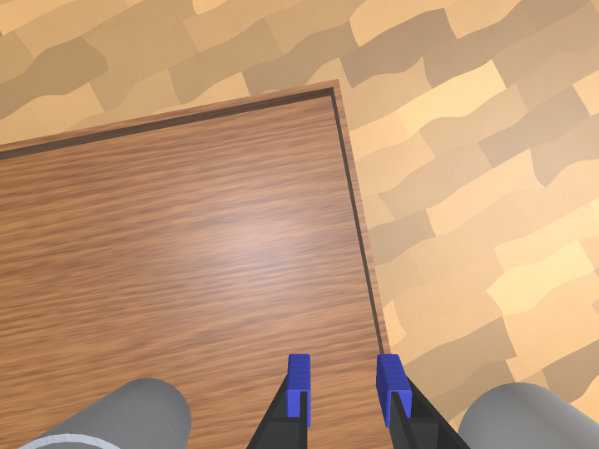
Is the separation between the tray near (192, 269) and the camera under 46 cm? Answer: yes
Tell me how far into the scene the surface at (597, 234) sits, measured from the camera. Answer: approx. 24.7 cm
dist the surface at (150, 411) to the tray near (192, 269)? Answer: approx. 7.5 cm
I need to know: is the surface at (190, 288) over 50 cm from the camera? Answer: no
